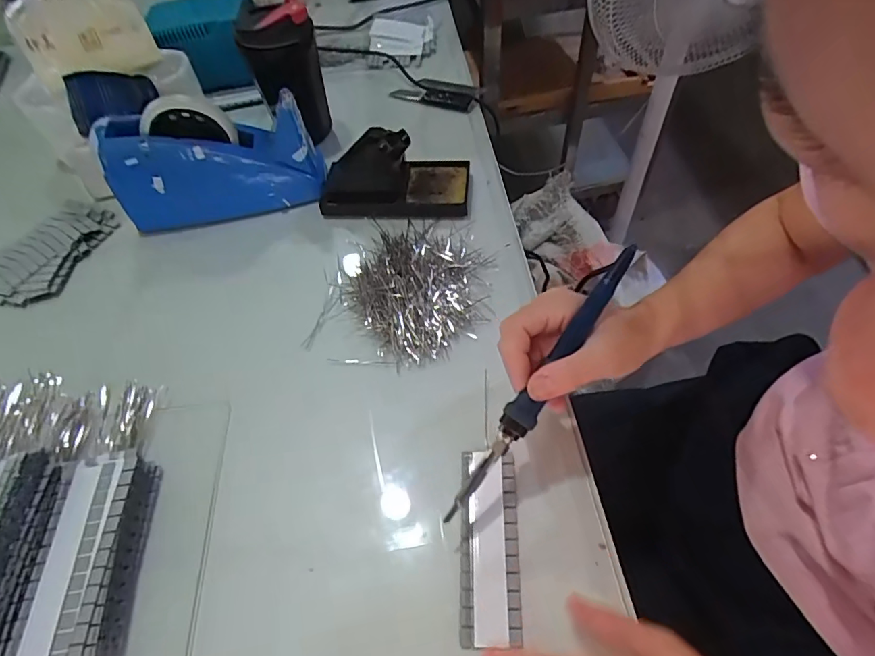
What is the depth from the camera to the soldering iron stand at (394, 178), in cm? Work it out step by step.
Edges: (328, 173), (469, 175)
Physical span across the line of sight ≈ 15.2 cm
Span in pixels = sqrt((469 - 328)^2 + (175 - 173)^2) = 141 px
Focal length ≈ 500 px
Depth = focal length * physical span / span in pixels = 500 * 15.2 / 141 = 53.9 cm
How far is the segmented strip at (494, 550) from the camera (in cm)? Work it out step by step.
Edges: (484, 450), (484, 648)
Physical span across the line of sight ≈ 13.8 cm
Span in pixels = 648 - 450 = 198 px
Depth = focal length * physical span / span in pixels = 500 * 13.8 / 198 = 34.8 cm
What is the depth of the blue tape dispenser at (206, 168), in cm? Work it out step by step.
Edges: (106, 182), (317, 148)
Physical span across the line of sight ≈ 22.4 cm
Span in pixels = sqrt((317 - 106)^2 + (182 - 148)^2) = 214 px
Depth = focal length * physical span / span in pixels = 500 * 22.4 / 214 = 52.3 cm
